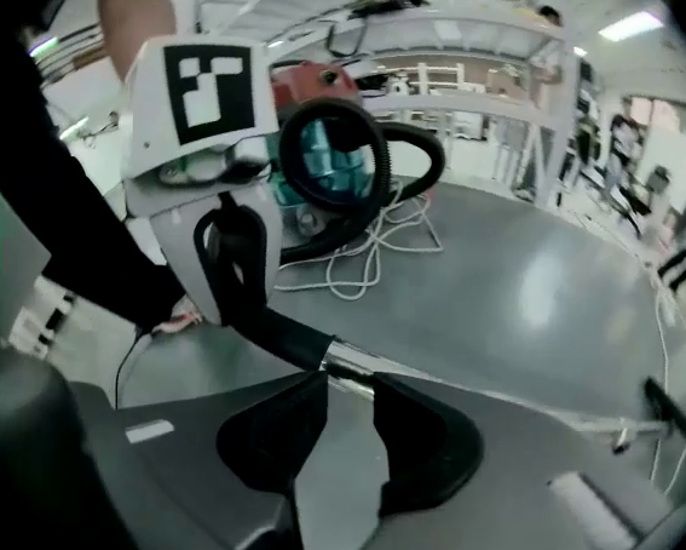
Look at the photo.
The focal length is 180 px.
**Question:** Distance of the spot at pixel (457,189) from camera < 1 m? True or false?
**Answer:** True

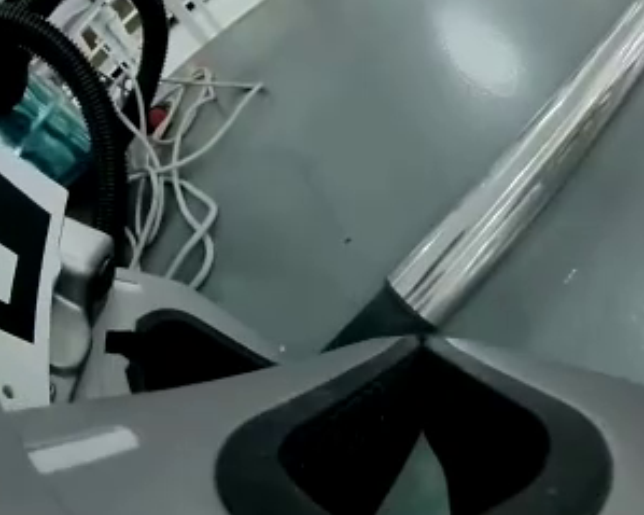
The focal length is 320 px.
**Question:** Distance of the black hose at (141,80) from camera < 0.7 m? True or false?
**Answer:** True

